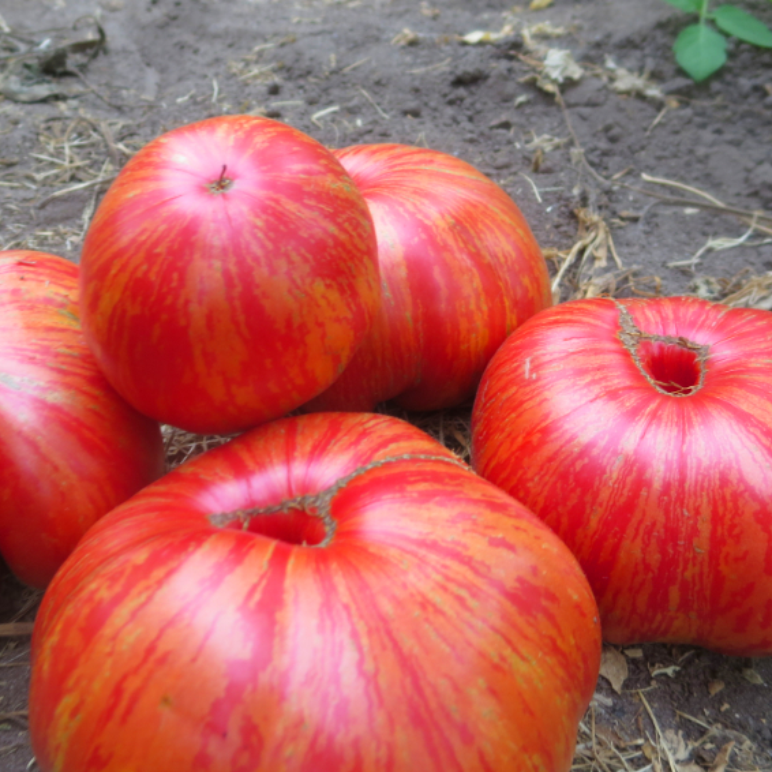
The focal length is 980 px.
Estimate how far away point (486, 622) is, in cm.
21.6
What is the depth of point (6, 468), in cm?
27.1
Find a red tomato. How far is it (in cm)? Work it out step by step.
Location: (227, 274)
Opposite edges: (158, 419), (295, 130)
Size in pixels = √((295 − 158)² + (419 − 130)²) = 320 px
Actual size ≈ 8.2 cm
Distance = focal length × actual size ÷ size in pixels = 980 × 8.2 ÷ 320 = 25.1 cm
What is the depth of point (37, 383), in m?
0.278
